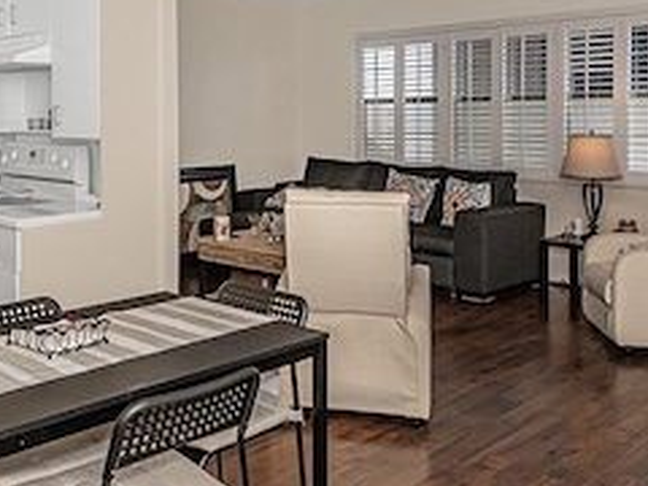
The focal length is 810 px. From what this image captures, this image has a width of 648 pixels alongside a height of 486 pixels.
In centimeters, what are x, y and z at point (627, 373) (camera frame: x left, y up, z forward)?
(-156, -65, 475)

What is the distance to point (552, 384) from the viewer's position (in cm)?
452

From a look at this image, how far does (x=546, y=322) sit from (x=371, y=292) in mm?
2448

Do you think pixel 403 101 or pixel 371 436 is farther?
pixel 403 101

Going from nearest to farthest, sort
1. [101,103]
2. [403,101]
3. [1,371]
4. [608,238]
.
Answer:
1. [1,371]
2. [101,103]
3. [608,238]
4. [403,101]

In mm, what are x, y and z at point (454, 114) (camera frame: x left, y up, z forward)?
(-1139, 1180, 7415)

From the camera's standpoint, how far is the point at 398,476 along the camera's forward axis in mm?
3332

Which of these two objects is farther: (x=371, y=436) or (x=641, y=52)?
(x=641, y=52)

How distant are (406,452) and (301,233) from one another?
0.99 m

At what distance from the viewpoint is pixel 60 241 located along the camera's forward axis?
348 cm

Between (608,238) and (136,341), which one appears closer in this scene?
(136,341)

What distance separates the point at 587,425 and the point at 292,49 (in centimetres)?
535

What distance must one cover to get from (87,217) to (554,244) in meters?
3.82

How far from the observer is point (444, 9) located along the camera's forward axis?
23.7 feet

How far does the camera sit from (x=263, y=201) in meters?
7.63

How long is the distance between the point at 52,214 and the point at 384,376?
166cm

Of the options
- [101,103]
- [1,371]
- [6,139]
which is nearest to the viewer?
[1,371]

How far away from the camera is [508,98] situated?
7.06 m

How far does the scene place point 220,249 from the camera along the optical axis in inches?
208

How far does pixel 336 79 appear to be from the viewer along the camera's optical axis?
8097mm

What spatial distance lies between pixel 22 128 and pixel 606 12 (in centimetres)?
445

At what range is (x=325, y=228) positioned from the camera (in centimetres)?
367

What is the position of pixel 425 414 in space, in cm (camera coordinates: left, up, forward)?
(-41, -72, 381)
